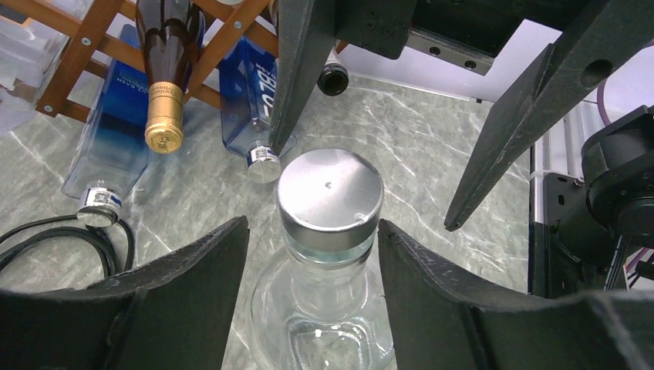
If the silver cap seen at (330, 186) were perfectly sharp in this shot, would any blur on the gold-capped wine bottle seen at (169, 18) come from it being behind the focus or in front of the focus? Return JSON. Answer: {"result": "behind the focus"}
Would the silver cap seen at (330, 186) lead if the silver cap seen at (330, 186) and the gold-capped wine bottle seen at (169, 18) got reeled in toward the camera together? Return JSON. Answer: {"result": "yes"}
